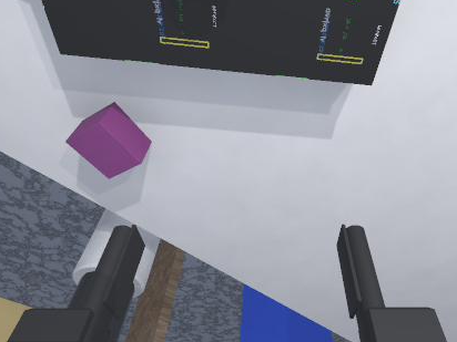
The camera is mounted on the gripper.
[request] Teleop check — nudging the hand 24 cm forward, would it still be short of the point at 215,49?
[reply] no
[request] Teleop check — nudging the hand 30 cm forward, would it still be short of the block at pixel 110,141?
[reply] no
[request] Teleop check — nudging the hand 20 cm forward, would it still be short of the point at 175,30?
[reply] no
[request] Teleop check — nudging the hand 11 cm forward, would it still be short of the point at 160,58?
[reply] yes
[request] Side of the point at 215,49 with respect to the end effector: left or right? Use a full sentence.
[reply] To grasp the point at 215,49, the jaws have to slide left.
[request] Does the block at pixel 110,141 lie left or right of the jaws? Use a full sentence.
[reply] To bring the tool in line with the block at pixel 110,141, nudge it left.
